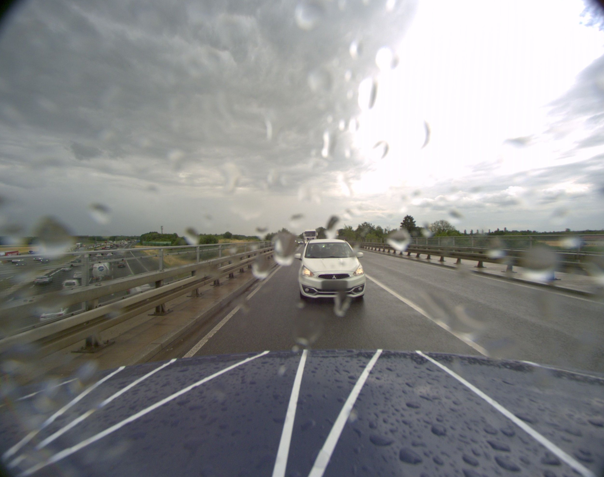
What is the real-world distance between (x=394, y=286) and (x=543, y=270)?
4261mm

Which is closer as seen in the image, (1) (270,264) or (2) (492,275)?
(2) (492,275)

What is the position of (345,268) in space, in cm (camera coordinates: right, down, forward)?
(112, 76, 558)

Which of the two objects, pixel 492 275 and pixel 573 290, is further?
pixel 492 275

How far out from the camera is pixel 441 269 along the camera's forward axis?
10.2 metres

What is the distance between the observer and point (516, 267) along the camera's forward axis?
7.21 meters

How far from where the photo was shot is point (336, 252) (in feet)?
24.6

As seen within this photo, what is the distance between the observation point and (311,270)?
5282mm

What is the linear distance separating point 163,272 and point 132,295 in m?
2.58

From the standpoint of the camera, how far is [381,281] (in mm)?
7978

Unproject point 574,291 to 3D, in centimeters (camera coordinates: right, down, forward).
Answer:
(713, 138, 558)

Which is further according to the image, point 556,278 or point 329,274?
point 556,278

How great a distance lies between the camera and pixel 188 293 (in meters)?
4.89

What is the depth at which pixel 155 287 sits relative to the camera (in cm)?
414

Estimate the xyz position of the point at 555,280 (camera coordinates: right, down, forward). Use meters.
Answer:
(7.48, 1.24, 6.33)

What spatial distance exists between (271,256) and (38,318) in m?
13.0

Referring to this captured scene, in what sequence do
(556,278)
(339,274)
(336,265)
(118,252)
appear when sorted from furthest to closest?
(118,252) > (556,278) > (336,265) > (339,274)

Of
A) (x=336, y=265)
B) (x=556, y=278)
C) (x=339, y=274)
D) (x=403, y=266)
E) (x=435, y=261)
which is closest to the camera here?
(x=339, y=274)

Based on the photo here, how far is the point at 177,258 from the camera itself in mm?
6632

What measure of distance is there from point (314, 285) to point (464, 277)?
663 cm

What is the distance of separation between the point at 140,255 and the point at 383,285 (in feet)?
22.9

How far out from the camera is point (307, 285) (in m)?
5.28

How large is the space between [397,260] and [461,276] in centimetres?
607
